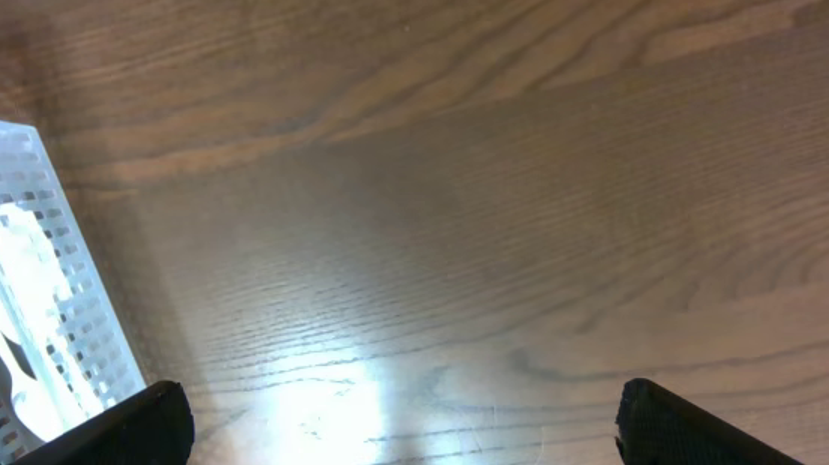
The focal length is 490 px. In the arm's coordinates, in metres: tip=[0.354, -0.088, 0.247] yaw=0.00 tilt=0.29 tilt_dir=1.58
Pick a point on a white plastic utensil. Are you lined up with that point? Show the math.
White plastic utensil: pixel (33, 407)
Where the gripper would land: (398, 237)
Offset right in the picture ≈ -0.278 m
Offset up in the picture ≈ -0.132 m
Picture right, in the arm's axes = (cos(yaw), sin(yaw)) = (cos(0.00), sin(0.00)) = (1.000, 0.000)
Picture up, in the arm's axes = (-sin(yaw), cos(yaw)) = (0.000, 1.000)
Move = offset right × picture right + offset up × picture up = -0.278 × (1.000, 0.000) + (-0.132) × (0.000, 1.000) = (-0.278, -0.132) m
Goal = tip + move = (0.354, -0.088) + (-0.278, -0.132) = (0.076, -0.220) m
Distance to move = √((-0.278)² + (-0.132)²) = 0.308 m
Lined up (within 0.02 m)? 0.308 ≥ 0.02, so no
